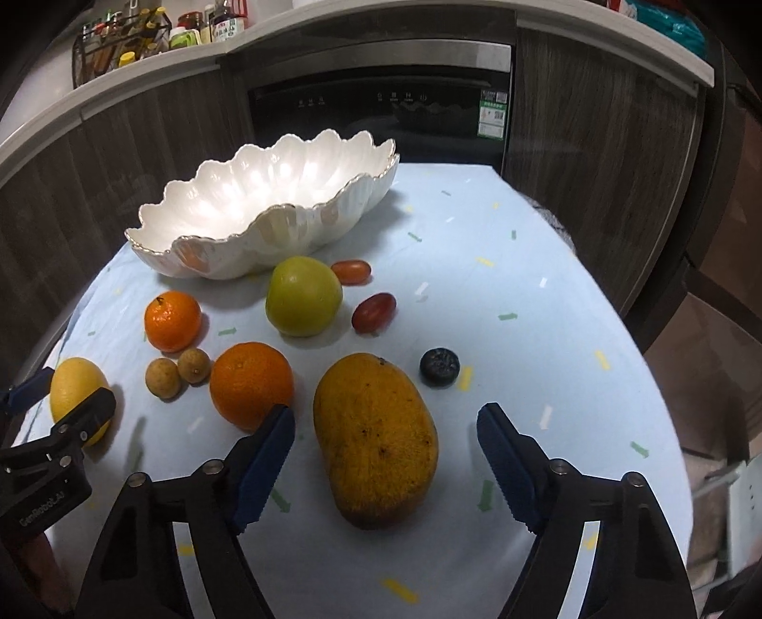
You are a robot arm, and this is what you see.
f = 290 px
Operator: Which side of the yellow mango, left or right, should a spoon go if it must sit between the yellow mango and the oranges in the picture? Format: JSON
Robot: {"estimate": "left"}
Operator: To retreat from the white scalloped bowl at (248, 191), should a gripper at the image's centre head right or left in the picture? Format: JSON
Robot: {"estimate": "right"}
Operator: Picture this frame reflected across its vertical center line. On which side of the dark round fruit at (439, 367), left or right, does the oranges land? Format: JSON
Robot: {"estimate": "right"}
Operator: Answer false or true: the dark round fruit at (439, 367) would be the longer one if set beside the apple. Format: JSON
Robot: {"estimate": "false"}
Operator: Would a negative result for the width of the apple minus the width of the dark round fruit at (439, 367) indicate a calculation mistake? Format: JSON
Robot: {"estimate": "yes"}
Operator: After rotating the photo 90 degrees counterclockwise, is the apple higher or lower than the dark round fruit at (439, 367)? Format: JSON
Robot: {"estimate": "lower"}
